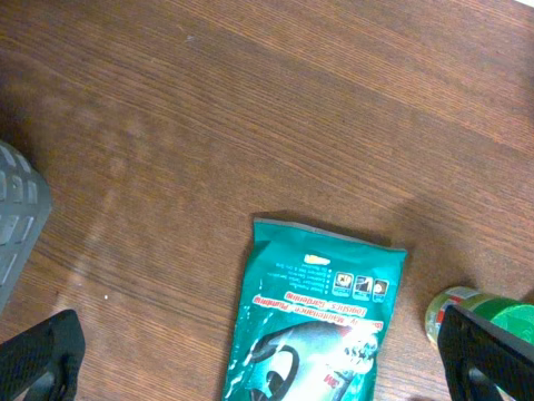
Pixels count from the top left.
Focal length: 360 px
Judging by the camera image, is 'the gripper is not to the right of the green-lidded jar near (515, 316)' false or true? true
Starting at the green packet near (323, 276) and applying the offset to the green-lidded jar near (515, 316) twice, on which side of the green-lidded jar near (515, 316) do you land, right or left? right
